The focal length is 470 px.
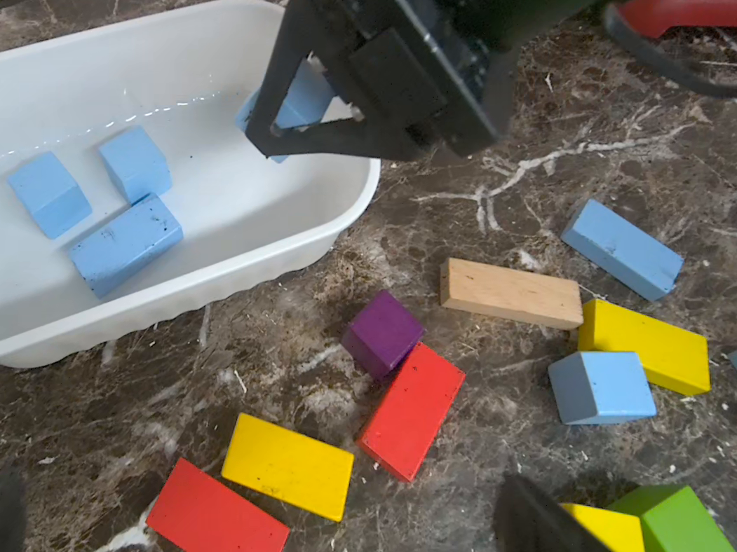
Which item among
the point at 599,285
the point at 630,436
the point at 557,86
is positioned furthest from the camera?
the point at 557,86

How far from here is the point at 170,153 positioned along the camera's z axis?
0.950 ft

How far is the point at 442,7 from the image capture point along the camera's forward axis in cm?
13.5

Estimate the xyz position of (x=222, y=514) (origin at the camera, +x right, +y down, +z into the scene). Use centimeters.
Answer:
(-6.8, 10.2, 21.5)

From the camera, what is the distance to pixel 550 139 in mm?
370

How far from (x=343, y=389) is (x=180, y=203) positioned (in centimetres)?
14.5

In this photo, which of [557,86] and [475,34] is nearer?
[475,34]

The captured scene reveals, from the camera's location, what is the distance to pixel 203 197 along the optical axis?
11.19 inches

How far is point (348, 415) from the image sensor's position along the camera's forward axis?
26.1 cm

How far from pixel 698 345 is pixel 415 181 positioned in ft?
0.574

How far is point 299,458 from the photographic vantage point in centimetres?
23.3

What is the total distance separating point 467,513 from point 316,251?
14.2 centimetres

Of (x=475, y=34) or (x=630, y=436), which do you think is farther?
(x=630, y=436)

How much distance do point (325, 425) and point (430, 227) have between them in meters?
0.136

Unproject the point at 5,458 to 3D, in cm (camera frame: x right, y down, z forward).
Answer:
(-18.0, 8.7, 20.9)

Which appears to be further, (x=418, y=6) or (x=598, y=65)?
(x=598, y=65)

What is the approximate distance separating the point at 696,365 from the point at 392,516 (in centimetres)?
18.4

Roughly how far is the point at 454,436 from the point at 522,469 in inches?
1.42

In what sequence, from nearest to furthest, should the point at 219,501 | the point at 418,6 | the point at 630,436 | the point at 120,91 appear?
the point at 418,6, the point at 219,501, the point at 120,91, the point at 630,436

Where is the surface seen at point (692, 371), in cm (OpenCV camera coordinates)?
(16.7, 4.6, 30.4)

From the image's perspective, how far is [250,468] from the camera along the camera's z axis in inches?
8.88

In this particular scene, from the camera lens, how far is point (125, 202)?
0.884 feet

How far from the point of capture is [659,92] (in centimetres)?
41.2
